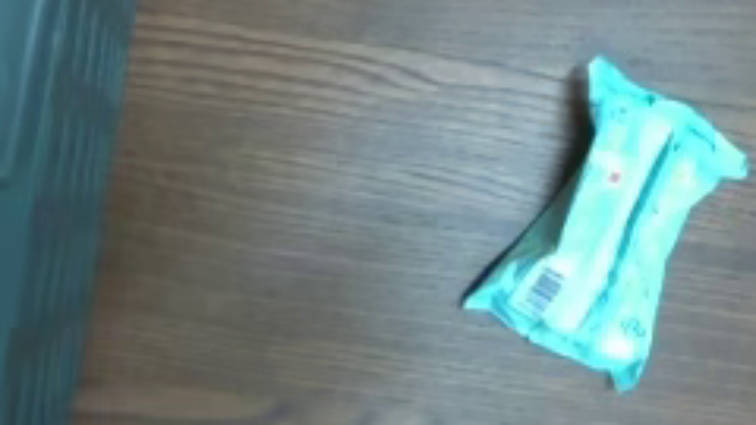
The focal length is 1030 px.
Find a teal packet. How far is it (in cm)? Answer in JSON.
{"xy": [574, 281], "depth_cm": 44.2}
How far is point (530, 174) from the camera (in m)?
0.47
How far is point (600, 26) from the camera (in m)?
0.49
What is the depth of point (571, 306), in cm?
44.3
